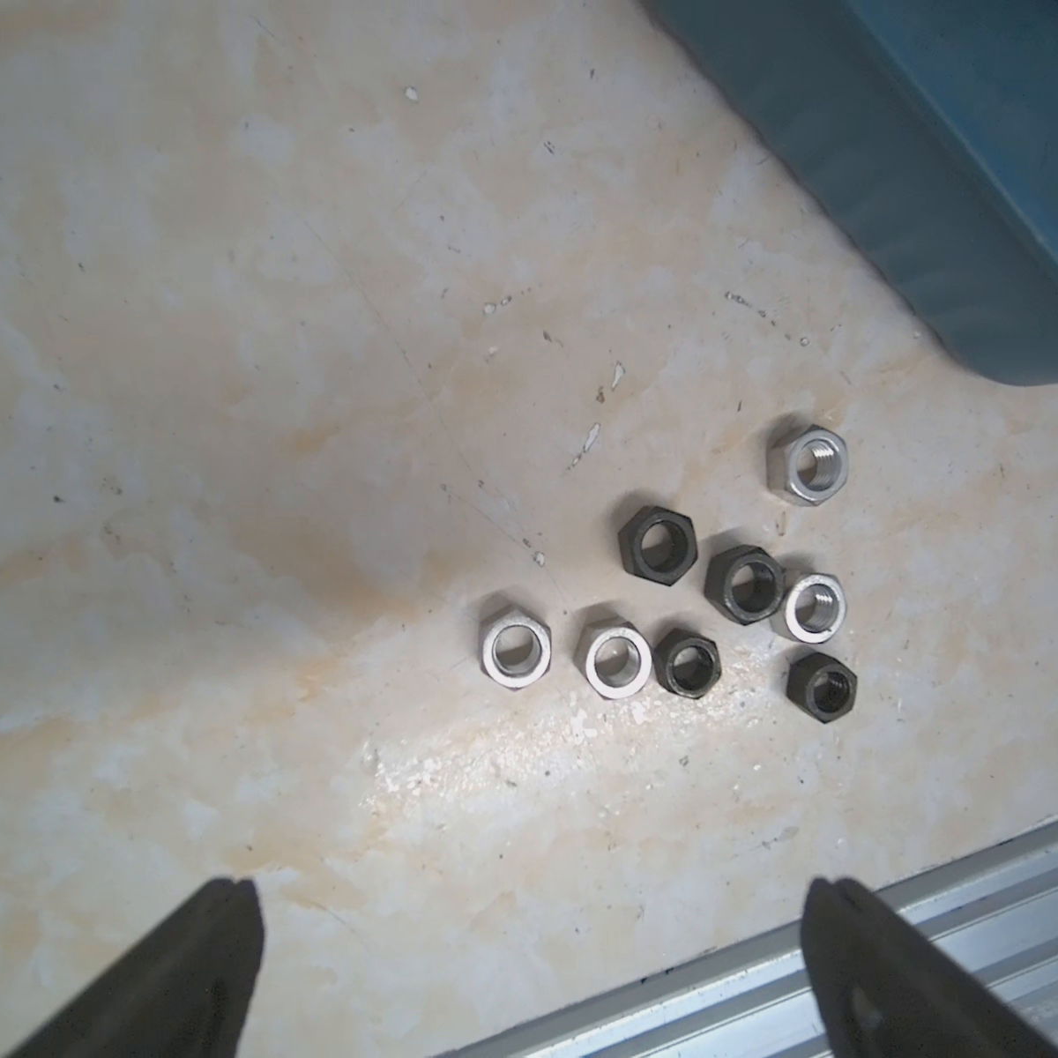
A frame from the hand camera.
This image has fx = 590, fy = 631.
1. left or right: which way should the silver nut seen at [808, 460] move to be centred horizontally in the shot?
left
2. Is the width of the small black nut seen at [749, 604] smaller than 3 in?
Yes
3. Give the horizontal direction the small black nut seen at [749, 604] has to move in to be centred in the image.
left
